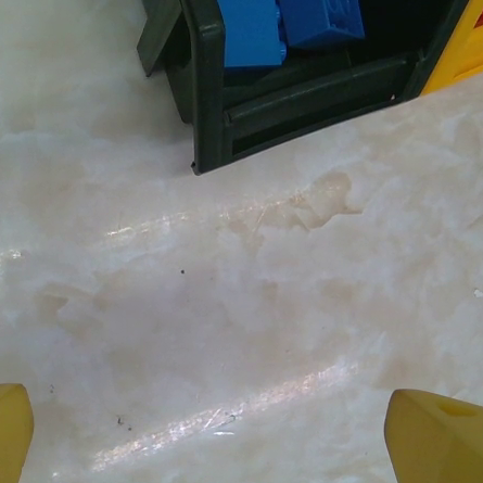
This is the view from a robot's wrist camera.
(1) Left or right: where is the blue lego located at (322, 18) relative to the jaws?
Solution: Right!
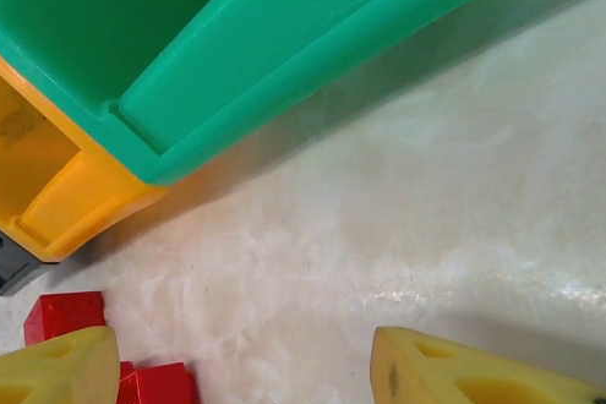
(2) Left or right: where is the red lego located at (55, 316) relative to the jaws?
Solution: Left!
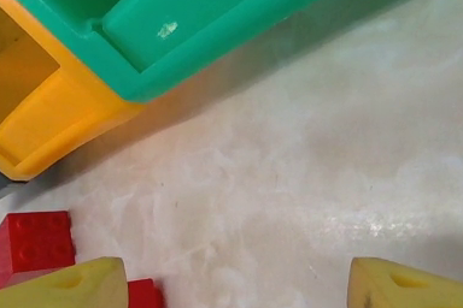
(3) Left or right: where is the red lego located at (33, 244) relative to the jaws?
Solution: Left!
